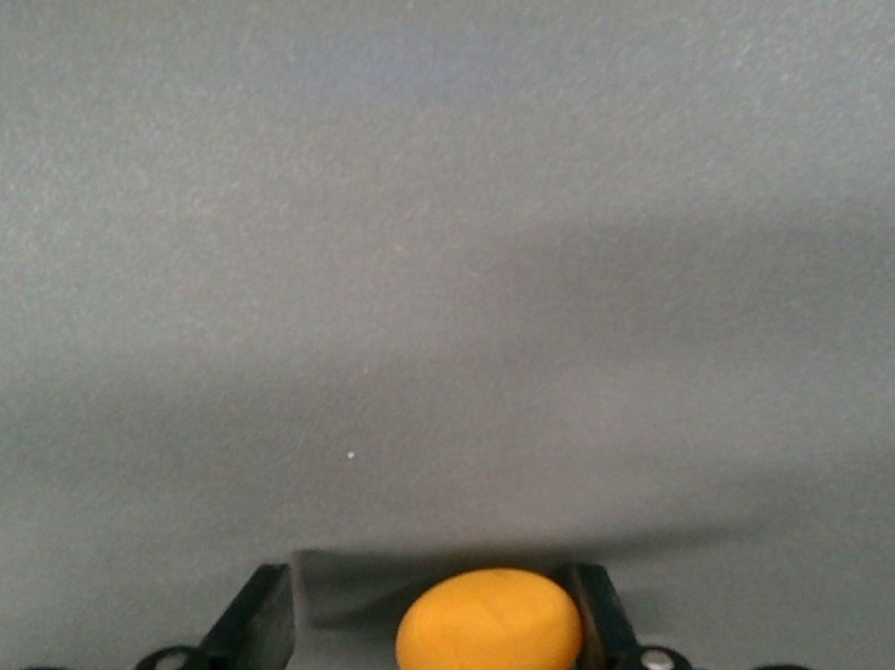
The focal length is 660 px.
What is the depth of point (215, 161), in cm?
13.7
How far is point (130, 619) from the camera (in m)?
0.163
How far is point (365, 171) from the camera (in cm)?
13.6
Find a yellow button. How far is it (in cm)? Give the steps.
Pixel: (488, 638)
Edges: (398, 641), (580, 641)
Size in the image = 580 - 398 = 182 px
True size: about 3.7 cm
Distance = focal length * true size / size in the image = 660 * 3.7 / 182 = 13.4 cm
